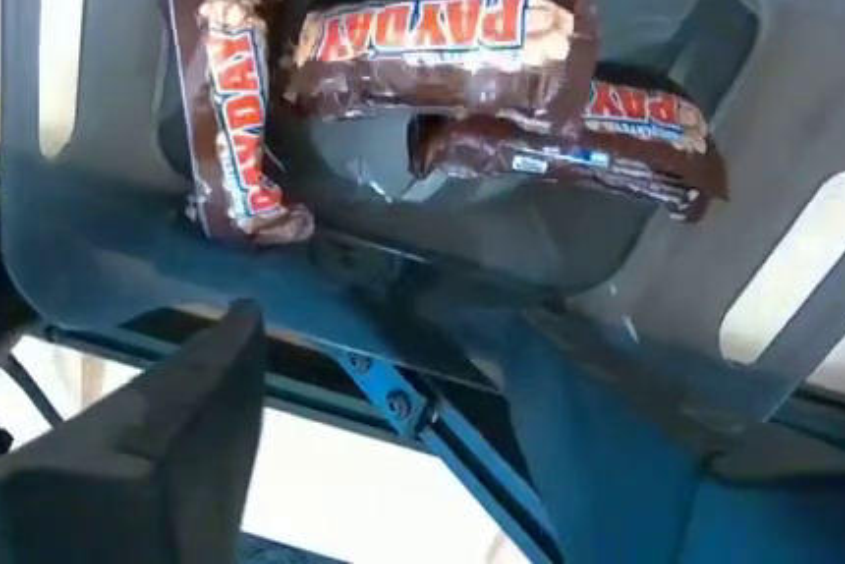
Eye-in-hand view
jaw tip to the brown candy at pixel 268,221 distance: 9.3 cm
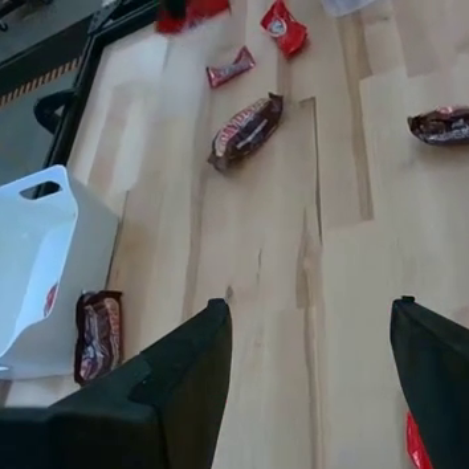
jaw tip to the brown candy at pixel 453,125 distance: 25.9 cm
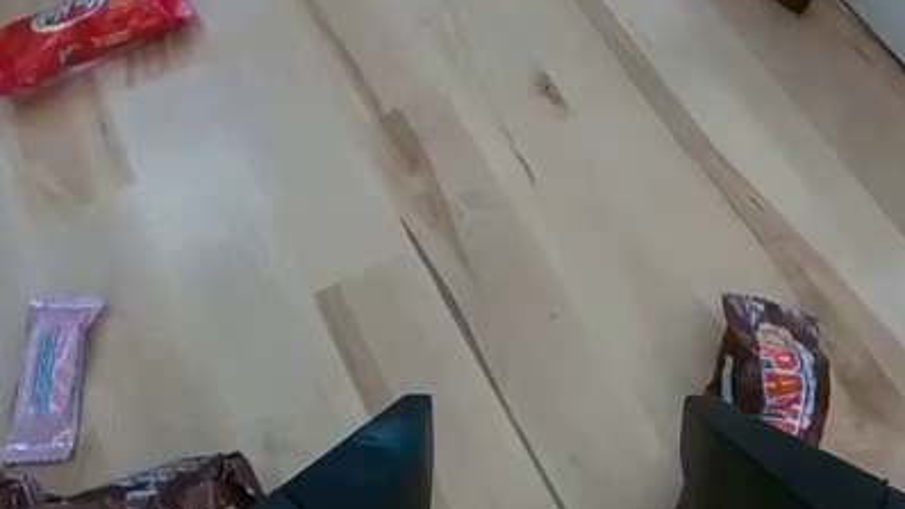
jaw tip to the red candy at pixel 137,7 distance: 30.6 cm
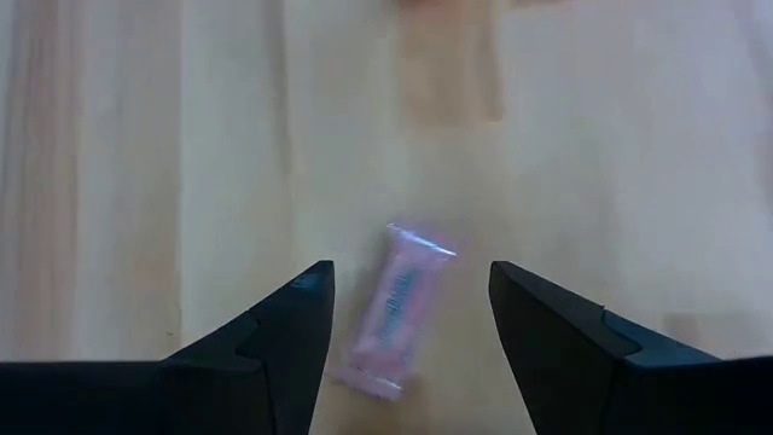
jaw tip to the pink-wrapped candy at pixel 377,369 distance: 4.5 cm
